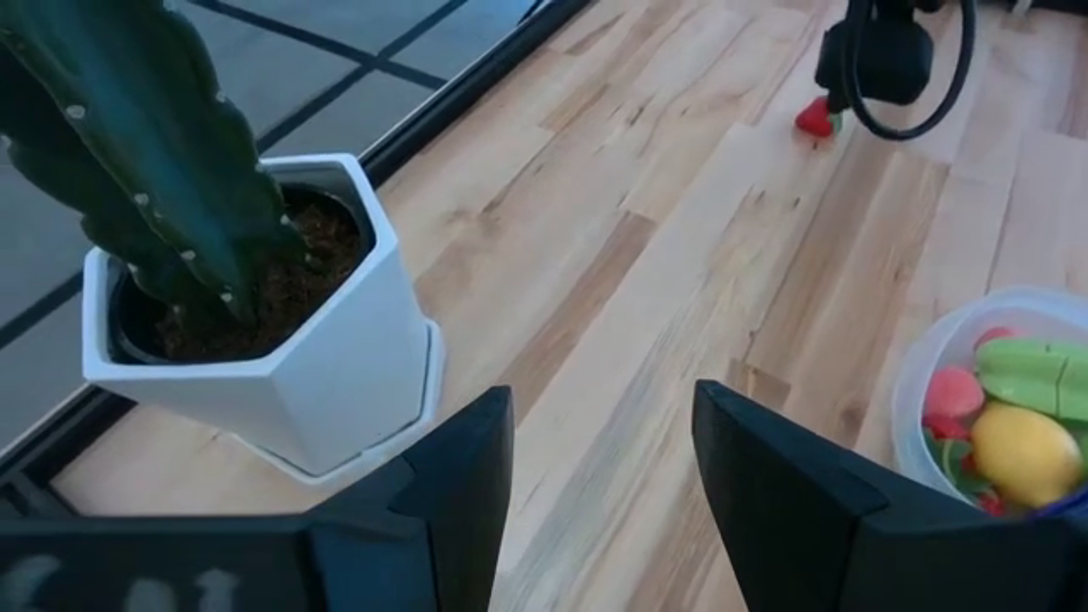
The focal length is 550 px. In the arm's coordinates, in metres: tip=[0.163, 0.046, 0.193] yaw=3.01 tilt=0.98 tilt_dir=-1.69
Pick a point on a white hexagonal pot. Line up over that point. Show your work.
White hexagonal pot: at (327, 405)
Where the gripper would land: (576, 594)
Offset right in the image ≈ -0.113 m
Offset up in the image ≈ 0.063 m
Image right, in the arm's axes = (cos(yaw), sin(yaw)) = (cos(3.01), sin(3.01)) = (-0.991, 0.131)
Image up, in the arm's axes = (-sin(yaw), cos(yaw)) = (-0.131, -0.991)
Move = offset right * image right + offset up * image up = -0.113 * (-0.991, 0.131) + 0.063 * (-0.131, -0.991) = (0.104, -0.077) m
Goal = tip + move = (0.163, 0.046) + (0.104, -0.077) = (0.267, -0.031) m
Length of the move = sqrt(0.104^2 + (-0.077)^2) = 0.129 m
Lined up already (within 0.02 m)? 0.129 >= 0.02, so no
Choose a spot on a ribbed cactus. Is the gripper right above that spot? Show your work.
Ribbed cactus: at (157, 172)
Where the gripper would land: (576, 594)
Offset right in the image ≈ -0.138 m
Offset up in the image ≈ 0.092 m
Image right, in the arm's axes = (cos(yaw), sin(yaw)) = (cos(3.01), sin(3.01)) = (-0.991, 0.131)
Image up, in the arm's axes = (-sin(yaw), cos(yaw)) = (-0.131, -0.991)
Move = offset right * image right + offset up * image up = -0.138 * (-0.991, 0.131) + 0.092 * (-0.131, -0.991) = (0.125, -0.109) m
Goal = tip + move = (0.163, 0.046) + (0.125, -0.109) = (0.288, -0.063) m
Length of the move = sqrt(0.125^2 + (-0.109)^2) = 0.166 m
Lined up (within 0.02 m)? 0.166 >= 0.02, so no
